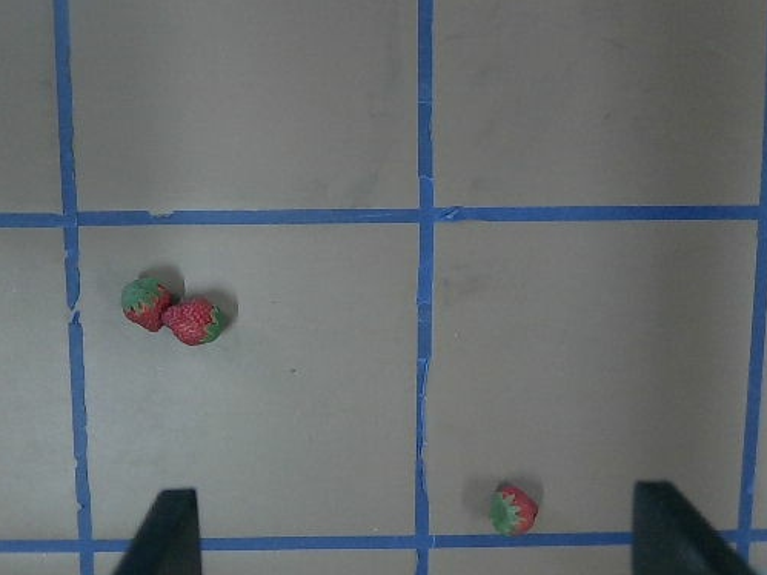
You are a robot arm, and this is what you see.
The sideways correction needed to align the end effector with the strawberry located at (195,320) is 12 centimetres to the left.
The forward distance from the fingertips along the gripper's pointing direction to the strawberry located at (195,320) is 30 centimetres.
